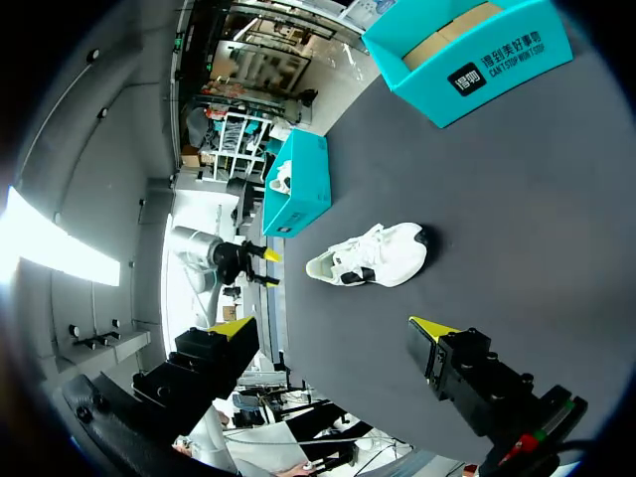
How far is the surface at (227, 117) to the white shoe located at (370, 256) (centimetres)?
They're about 355.9 centimeters apart.

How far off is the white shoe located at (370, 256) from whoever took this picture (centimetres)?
Its depth is about 37.5 centimeters.

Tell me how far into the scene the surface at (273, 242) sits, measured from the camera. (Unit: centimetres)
139.6 centimeters.

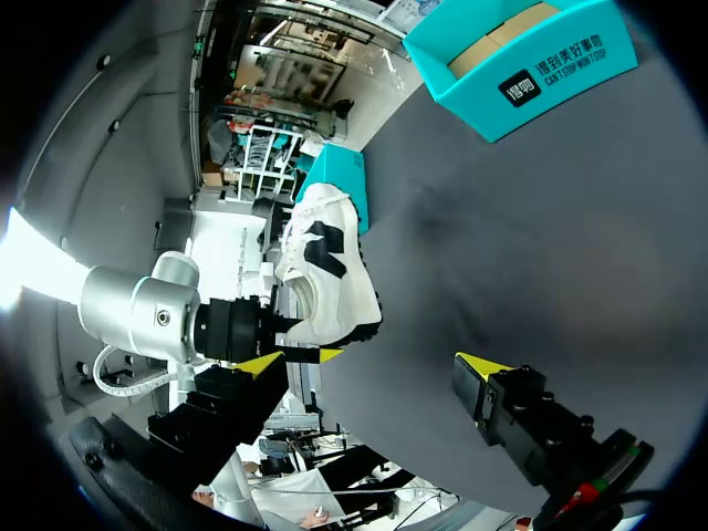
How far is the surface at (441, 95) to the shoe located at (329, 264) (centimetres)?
They're about 28.2 centimeters apart.

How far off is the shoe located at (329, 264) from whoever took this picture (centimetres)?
Its depth is about 30.8 centimeters.

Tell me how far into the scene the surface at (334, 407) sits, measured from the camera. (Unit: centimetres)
80.5 centimeters.

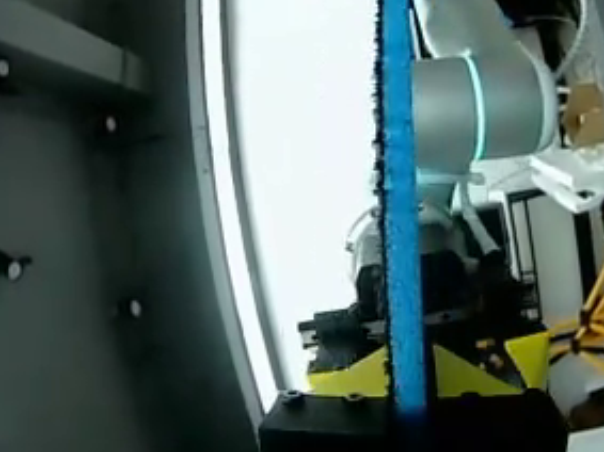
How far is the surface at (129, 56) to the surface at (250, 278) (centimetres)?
They're about 182.1 centimeters apart.

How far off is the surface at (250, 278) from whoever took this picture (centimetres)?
Its depth is about 335.0 centimeters.

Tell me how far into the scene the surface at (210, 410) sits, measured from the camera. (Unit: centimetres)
327.2 centimeters.

